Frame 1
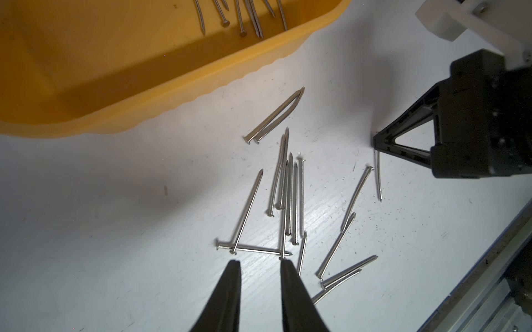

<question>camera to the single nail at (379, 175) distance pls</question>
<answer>About 213 mm.</answer>
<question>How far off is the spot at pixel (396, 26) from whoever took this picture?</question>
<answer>About 222 mm.</answer>
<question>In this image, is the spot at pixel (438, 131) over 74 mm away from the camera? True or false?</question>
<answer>True.</answer>
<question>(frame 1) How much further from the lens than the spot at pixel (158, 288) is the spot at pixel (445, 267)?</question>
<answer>About 85 mm.</answer>
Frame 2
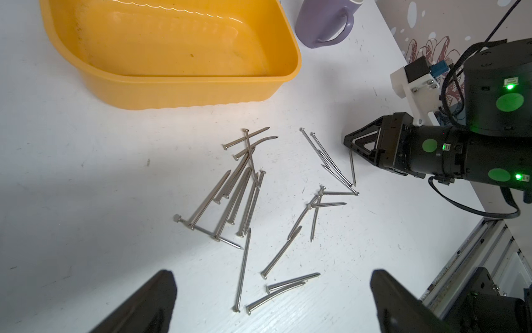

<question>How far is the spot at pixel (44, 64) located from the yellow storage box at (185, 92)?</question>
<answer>About 132 mm.</answer>
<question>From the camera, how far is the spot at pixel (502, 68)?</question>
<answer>About 155 mm.</answer>
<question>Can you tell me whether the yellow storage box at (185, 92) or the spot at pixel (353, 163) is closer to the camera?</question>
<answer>The yellow storage box at (185, 92).</answer>
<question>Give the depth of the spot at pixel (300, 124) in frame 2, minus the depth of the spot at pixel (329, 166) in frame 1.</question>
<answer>129 mm.</answer>
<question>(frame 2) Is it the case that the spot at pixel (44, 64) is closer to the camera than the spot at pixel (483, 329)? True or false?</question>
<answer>True.</answer>
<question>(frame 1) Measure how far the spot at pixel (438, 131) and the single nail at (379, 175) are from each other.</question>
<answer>About 88 mm.</answer>
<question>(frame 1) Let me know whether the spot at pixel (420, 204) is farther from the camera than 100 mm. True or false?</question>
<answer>True.</answer>
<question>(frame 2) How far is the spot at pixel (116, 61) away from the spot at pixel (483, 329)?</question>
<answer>About 621 mm.</answer>
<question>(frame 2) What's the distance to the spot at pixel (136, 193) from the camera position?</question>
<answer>About 207 mm.</answer>
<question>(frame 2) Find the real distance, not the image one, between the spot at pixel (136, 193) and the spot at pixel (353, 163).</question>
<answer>About 307 mm.</answer>
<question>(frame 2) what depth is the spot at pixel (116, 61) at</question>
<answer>About 233 mm.</answer>
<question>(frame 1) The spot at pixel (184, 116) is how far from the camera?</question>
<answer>About 160 mm.</answer>
